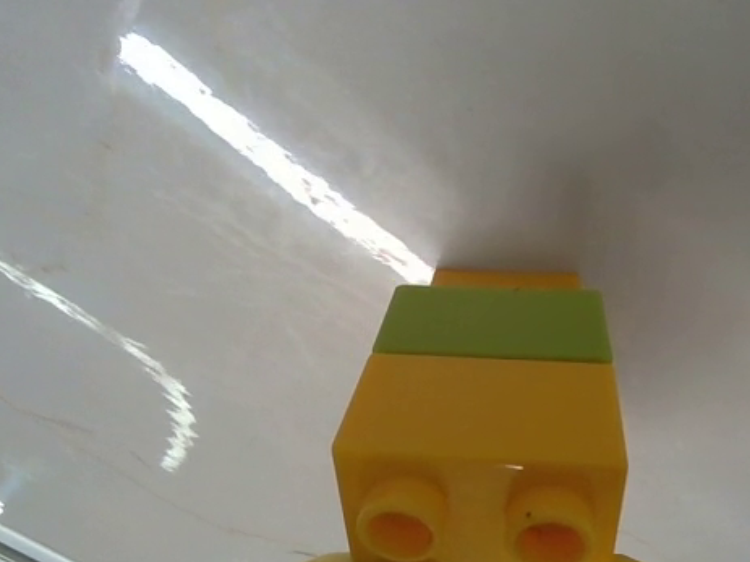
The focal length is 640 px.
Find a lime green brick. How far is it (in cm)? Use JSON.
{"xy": [496, 323], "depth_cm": 9.2}
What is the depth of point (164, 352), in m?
0.161
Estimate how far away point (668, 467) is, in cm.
16.5
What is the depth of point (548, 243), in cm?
13.4
